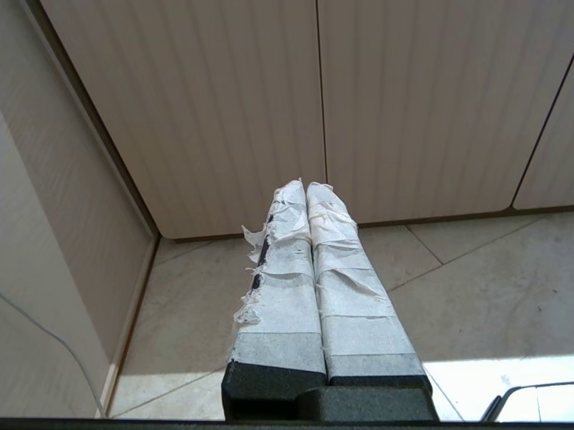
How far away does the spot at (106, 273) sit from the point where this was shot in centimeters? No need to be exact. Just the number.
78
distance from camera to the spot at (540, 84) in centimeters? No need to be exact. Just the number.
69
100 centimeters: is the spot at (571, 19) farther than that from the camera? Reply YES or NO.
NO
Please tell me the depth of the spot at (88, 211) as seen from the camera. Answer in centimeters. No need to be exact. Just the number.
73
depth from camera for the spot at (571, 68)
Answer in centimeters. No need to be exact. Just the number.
67
